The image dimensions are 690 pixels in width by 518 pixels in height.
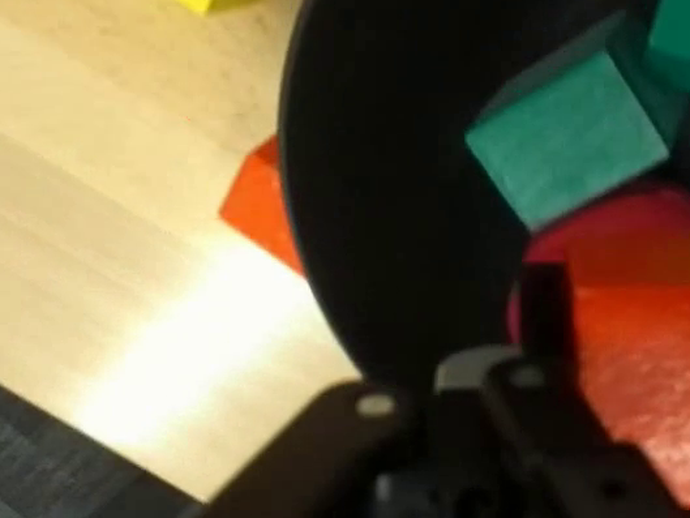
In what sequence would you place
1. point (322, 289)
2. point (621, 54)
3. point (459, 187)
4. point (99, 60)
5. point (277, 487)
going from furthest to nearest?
point (99, 60) → point (459, 187) → point (322, 289) → point (621, 54) → point (277, 487)

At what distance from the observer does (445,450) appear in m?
0.117

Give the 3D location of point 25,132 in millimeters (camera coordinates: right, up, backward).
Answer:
(-101, 41, -339)

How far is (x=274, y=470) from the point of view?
0.106 metres

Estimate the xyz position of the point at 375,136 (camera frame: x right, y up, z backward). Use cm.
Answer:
(0.7, 2.9, -22.7)

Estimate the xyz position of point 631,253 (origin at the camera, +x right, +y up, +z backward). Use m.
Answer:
(0.047, 0.001, -0.152)

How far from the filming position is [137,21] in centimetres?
29.5

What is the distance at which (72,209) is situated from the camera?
1.145 feet

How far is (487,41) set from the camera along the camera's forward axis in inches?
9.08

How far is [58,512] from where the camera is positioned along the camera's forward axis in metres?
2.194

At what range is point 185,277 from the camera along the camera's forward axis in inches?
13.45

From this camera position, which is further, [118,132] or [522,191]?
[118,132]

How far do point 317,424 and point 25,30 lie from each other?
238 mm

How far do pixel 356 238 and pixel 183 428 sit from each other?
7.15 inches

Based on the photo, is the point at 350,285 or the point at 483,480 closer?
the point at 483,480

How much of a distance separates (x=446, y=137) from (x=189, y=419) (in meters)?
0.186

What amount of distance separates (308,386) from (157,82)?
11.4cm

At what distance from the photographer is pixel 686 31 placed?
181 millimetres

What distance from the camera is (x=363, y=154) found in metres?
0.226

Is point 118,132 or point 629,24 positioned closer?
point 629,24

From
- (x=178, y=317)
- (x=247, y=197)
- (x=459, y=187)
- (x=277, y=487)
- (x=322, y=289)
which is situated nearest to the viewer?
(x=277, y=487)

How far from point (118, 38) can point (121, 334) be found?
117 mm

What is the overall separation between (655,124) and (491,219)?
0.068 metres
